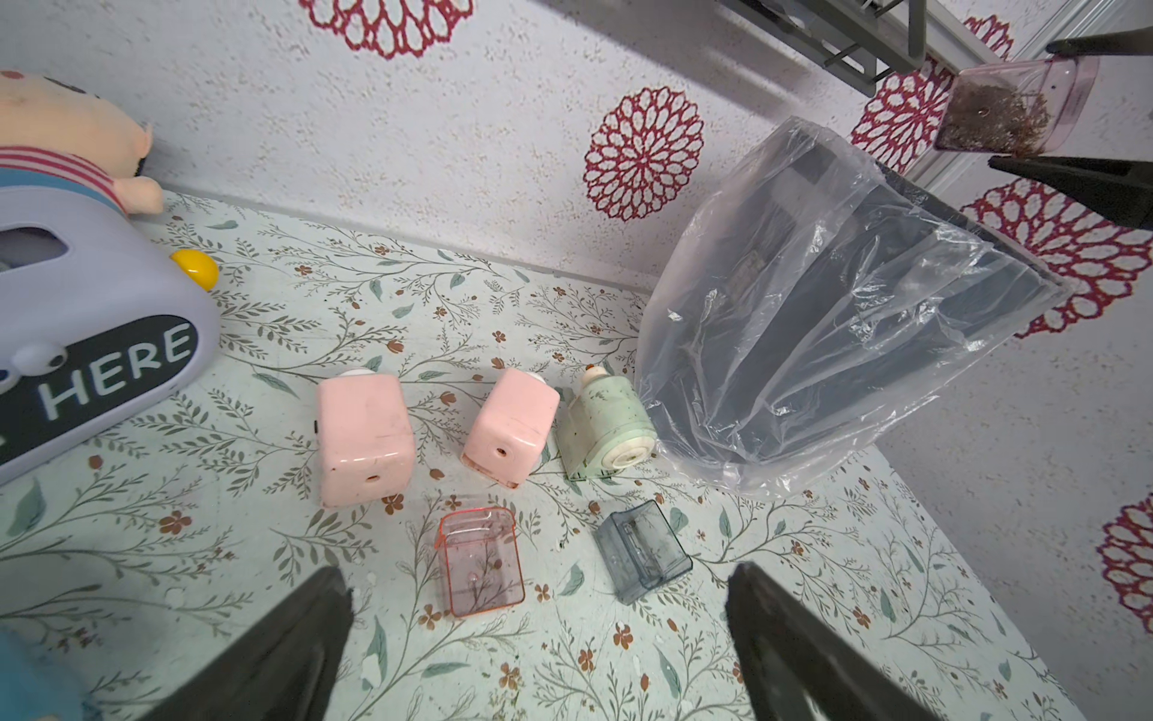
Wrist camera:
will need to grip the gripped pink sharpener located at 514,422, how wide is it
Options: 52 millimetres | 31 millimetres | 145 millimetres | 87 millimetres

52 millimetres

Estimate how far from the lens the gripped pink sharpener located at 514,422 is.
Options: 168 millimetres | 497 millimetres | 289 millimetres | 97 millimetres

289 millimetres

